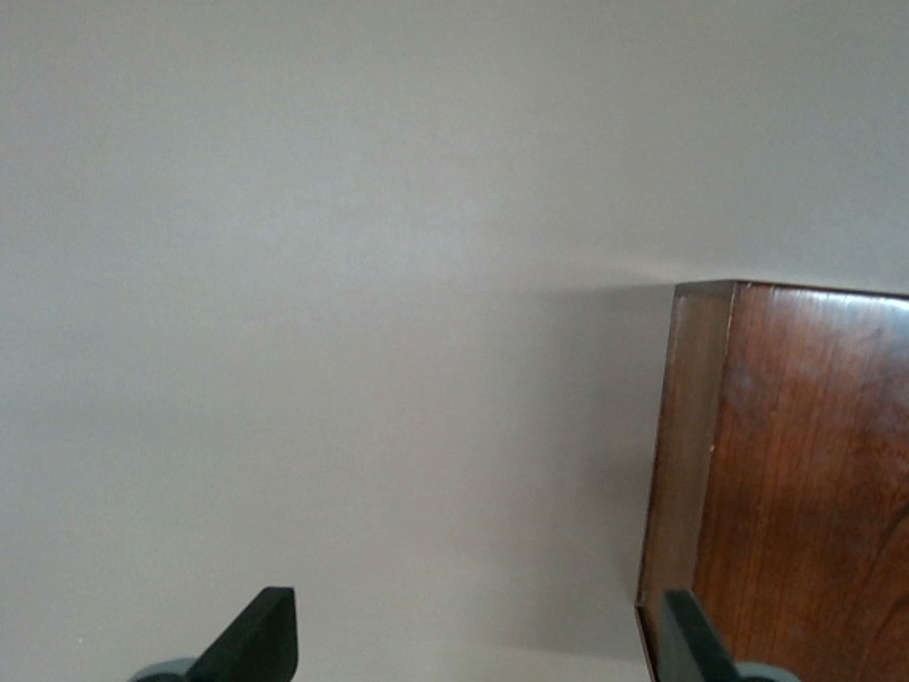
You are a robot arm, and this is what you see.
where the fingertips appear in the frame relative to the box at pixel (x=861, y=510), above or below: below
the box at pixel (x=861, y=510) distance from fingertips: 352 millimeters
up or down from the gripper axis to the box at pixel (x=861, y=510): down
